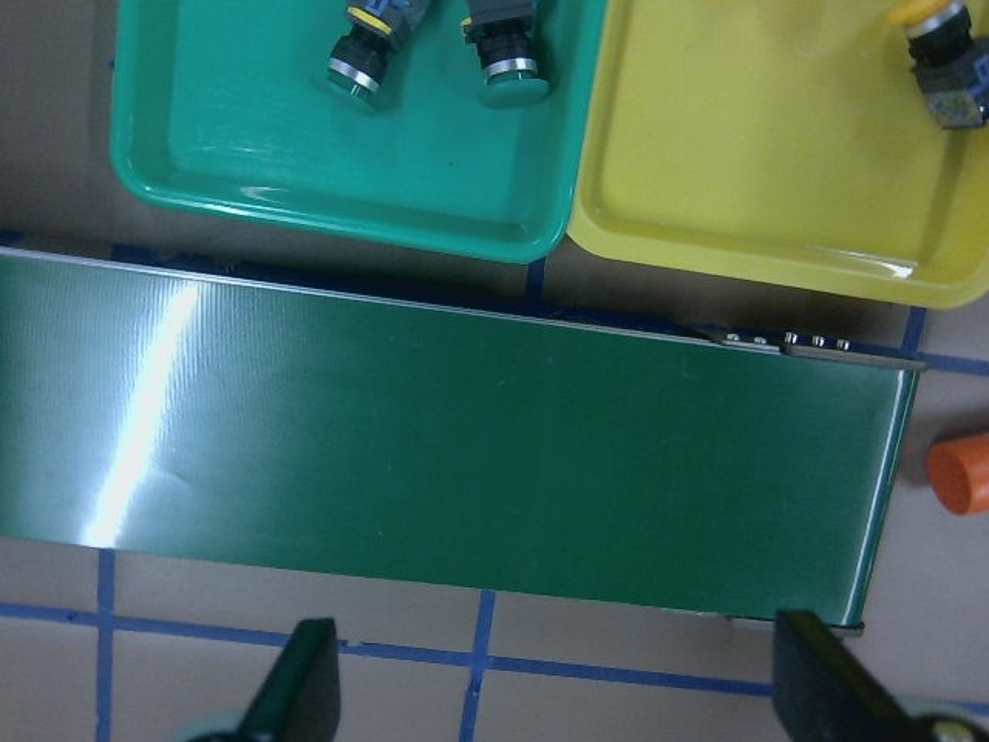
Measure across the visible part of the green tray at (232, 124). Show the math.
Physical size: about 25.2 cm
Edges: (113, 131), (583, 131)
Size in pixels = 583 - 113 = 470 px
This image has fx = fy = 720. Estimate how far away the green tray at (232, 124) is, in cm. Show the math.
Depth = focal length * physical size / size in pixels = 720 * 25.2 / 470 = 38.6 cm
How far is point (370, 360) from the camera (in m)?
0.37
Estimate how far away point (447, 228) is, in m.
0.40
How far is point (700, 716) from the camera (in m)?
0.50
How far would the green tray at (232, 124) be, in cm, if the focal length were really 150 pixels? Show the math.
Depth = focal length * physical size / size in pixels = 150 * 25.2 / 470 = 8.0 cm
